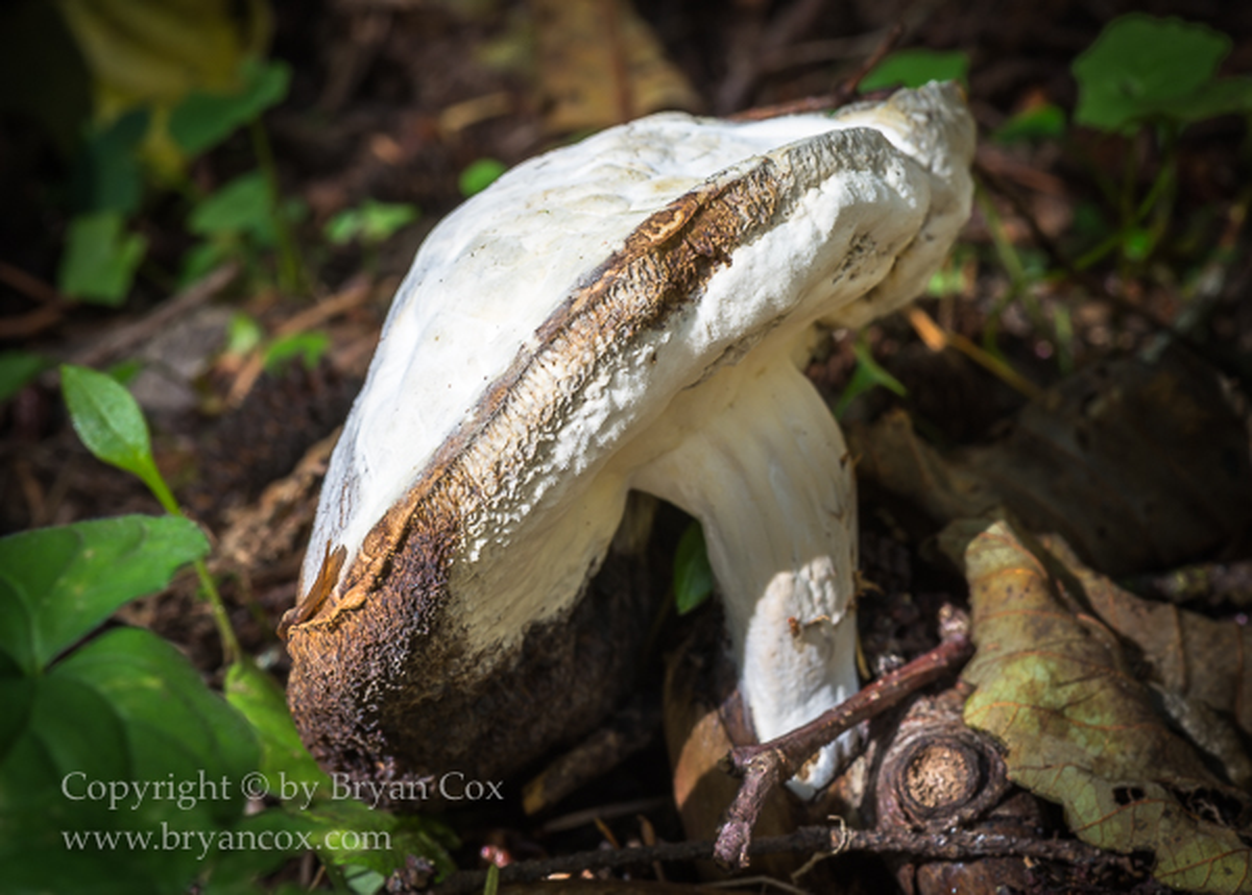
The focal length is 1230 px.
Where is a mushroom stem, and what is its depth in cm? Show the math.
Location: (775, 543)
Edges: (737, 368), (821, 785)
Span in the image = sqrt((821 - 737)**2 + (785 - 368)**2) = 425 px
True span ~ 5.8 cm
Distance from the camera = focal length * true span / span in the image = 1230 * 5.8 / 425 = 16.8 cm
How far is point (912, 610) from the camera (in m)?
0.180
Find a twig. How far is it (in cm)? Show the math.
Location: (819, 737)
Edges: (714, 854), (958, 633)
Span in the image = sqrt((958 - 714)**2 + (854 - 633)**2) = 329 px
True span ~ 4.3 cm
Distance from the camera = focal length * true span / span in the image = 1230 * 4.3 / 329 = 16.1 cm
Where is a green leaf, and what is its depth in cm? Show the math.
Location: (1144, 69)
Edges: (1079, 99), (1225, 36)
Span in the image = sqrt((1225 - 1079)**2 + (99 - 36)**2) = 159 px
True span ~ 3.0 cm
Distance from the camera = focal length * true span / span in the image = 1230 * 3.0 / 159 = 23.2 cm
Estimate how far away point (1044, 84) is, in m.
0.340
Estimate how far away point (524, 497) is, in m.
0.136
